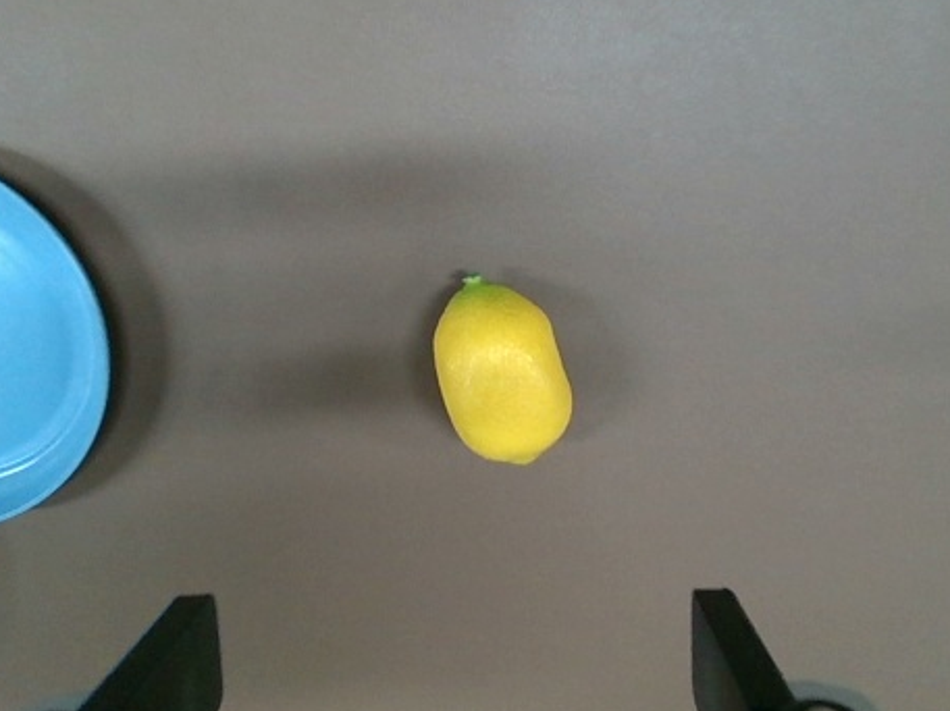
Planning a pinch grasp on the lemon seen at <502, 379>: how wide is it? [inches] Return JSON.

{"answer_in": 2.2}

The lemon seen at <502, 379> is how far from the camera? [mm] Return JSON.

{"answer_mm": 356}

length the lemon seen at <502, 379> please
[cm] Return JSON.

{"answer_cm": 9.2}

